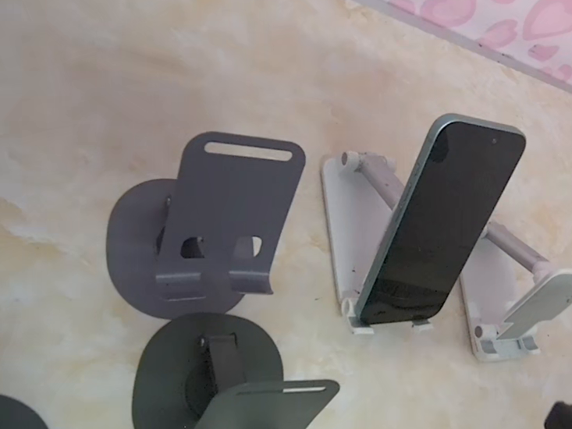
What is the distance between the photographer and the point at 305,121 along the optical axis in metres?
0.414

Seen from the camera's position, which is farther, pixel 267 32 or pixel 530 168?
pixel 530 168

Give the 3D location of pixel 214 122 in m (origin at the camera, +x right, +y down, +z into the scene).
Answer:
(-0.042, -0.057, 0.383)

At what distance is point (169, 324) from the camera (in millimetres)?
325

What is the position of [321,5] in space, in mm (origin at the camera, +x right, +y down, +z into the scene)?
(35, -167, 464)

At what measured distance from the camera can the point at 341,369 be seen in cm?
35.4

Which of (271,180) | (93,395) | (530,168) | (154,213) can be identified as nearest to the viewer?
(271,180)

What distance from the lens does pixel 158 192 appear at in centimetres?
35.1

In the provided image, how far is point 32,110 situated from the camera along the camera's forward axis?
0.342 m

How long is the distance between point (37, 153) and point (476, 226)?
25.4 cm

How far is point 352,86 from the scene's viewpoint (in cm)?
44.7

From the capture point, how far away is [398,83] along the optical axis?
1.551ft

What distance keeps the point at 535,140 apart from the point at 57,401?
478 millimetres

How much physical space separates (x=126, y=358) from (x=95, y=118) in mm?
134

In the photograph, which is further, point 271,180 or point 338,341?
point 338,341

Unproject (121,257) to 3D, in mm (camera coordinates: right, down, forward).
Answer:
(-86, 23, 330)

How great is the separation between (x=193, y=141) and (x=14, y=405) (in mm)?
147

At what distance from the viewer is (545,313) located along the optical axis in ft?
1.242

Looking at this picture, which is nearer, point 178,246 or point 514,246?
point 178,246

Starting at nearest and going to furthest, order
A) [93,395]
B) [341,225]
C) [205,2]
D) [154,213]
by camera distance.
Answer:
1. [93,395]
2. [154,213]
3. [341,225]
4. [205,2]

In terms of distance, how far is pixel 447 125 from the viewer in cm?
27.0

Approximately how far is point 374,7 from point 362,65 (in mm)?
73

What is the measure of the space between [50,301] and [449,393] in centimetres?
26.3
